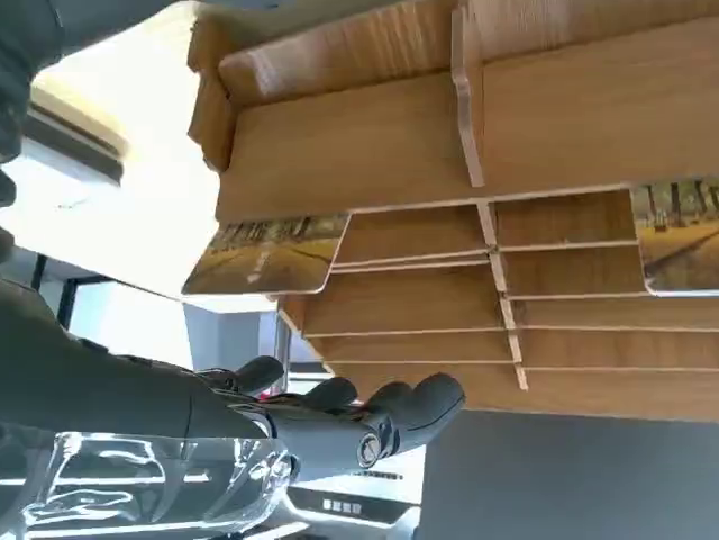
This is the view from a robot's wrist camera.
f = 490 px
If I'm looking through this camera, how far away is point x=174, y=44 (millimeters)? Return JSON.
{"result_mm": 205}
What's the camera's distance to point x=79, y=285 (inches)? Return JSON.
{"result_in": 133}
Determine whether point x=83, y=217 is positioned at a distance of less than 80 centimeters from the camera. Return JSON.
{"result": true}
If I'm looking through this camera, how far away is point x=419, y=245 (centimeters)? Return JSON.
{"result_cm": 17}
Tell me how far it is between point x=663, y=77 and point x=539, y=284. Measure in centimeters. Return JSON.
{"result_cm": 7}
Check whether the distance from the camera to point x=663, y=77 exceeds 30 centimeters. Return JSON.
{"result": false}
